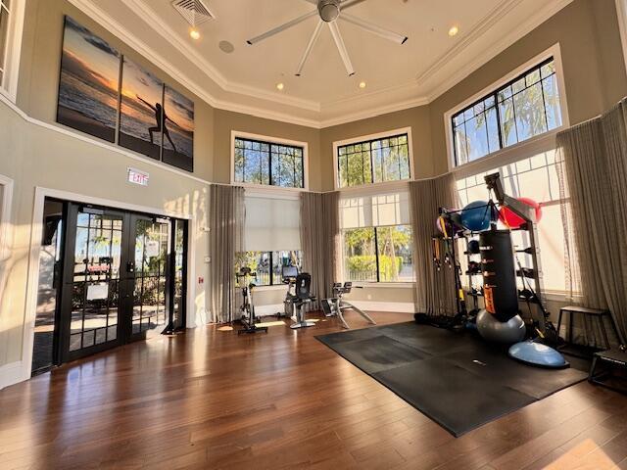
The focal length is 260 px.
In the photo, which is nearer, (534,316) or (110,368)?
(110,368)

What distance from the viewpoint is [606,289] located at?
355 cm

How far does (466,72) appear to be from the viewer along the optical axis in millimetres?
5668

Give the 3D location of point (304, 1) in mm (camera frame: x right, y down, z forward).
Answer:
(-151, -3784, 4273)

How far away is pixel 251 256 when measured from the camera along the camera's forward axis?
6.67 m

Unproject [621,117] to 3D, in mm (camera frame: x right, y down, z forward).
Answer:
(3934, -1507, 3369)

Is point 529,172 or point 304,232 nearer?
point 529,172

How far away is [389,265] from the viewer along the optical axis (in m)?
6.79

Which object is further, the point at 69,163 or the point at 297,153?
the point at 297,153

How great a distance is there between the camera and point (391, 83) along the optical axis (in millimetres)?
6348

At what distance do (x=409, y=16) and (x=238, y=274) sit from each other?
5914 millimetres

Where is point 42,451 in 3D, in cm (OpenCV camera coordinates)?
(-205, 164, 200)

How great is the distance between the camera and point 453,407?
246 cm

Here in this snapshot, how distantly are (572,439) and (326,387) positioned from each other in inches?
81.2

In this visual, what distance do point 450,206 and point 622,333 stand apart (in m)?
3.25

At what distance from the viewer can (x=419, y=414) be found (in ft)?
7.91

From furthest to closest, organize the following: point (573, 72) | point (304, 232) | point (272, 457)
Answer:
1. point (304, 232)
2. point (573, 72)
3. point (272, 457)

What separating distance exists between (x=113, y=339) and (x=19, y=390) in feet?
4.42

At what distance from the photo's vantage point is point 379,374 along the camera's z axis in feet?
10.6

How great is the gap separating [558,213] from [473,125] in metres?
2.55

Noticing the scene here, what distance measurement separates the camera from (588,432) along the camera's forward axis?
82.0 inches

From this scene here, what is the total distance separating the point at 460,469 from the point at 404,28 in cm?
627

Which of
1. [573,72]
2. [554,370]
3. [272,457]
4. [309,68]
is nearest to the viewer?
[272,457]
